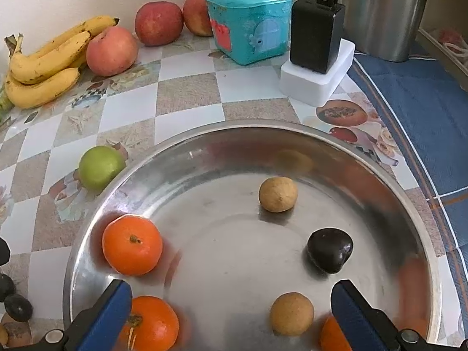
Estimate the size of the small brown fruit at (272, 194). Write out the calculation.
True size ≈ 2.6 cm
Edge pixels: (258, 194), (297, 194)
Apparent size = 297 - 258 = 39 px
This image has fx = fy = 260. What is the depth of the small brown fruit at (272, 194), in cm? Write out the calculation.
Distance from the camera = focal length * true size / apparent size = 260 * 2.6 / 39 = 17.3 cm
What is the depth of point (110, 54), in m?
0.251
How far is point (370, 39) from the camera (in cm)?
25.2
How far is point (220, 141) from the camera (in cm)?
18.0
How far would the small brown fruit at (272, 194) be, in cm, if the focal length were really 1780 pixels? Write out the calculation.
Distance from the camera = focal length * true size / apparent size = 1780 * 2.6 / 39 = 118.7 cm
